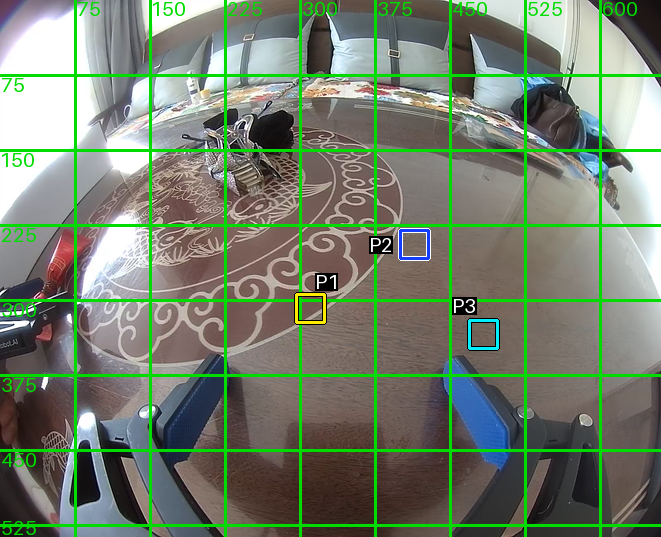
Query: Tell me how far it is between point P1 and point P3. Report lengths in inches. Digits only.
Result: 3.8
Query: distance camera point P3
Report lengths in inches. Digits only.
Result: 4.8
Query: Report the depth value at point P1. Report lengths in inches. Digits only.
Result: 5.2
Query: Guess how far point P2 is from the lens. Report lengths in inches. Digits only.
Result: 6.3
